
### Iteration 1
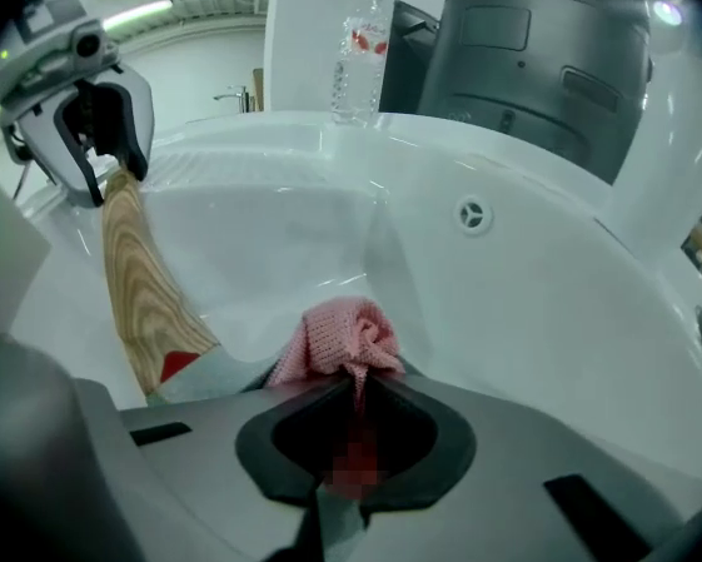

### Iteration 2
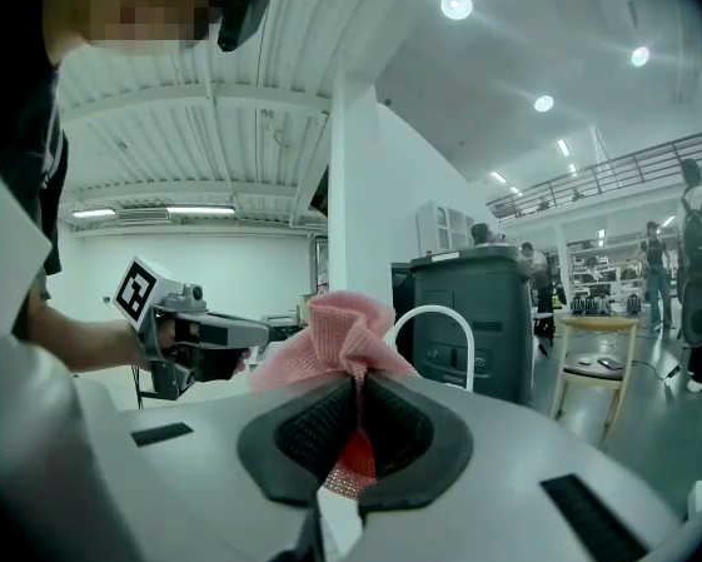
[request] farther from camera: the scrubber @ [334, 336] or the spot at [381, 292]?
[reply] The spot at [381, 292]
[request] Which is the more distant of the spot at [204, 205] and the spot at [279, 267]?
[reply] The spot at [279, 267]
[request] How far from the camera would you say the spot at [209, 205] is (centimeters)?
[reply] 256.1 centimeters
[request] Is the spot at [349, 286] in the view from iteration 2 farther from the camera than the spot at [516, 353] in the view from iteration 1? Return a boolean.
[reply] True
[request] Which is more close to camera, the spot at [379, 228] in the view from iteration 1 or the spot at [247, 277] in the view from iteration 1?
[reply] The spot at [247, 277] in the view from iteration 1
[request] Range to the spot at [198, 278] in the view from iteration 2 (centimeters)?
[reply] 323.7 centimeters
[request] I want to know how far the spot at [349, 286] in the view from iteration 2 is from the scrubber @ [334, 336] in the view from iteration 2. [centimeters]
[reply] 73.2 centimeters
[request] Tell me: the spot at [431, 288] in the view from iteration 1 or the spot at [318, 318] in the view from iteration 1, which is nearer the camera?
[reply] The spot at [318, 318] in the view from iteration 1
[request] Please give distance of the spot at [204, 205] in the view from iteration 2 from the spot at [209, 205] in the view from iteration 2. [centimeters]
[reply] 10.3 centimeters
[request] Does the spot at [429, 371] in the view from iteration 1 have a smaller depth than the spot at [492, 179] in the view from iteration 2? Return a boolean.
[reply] True
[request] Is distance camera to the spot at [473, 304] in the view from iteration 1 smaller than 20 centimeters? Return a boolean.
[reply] True
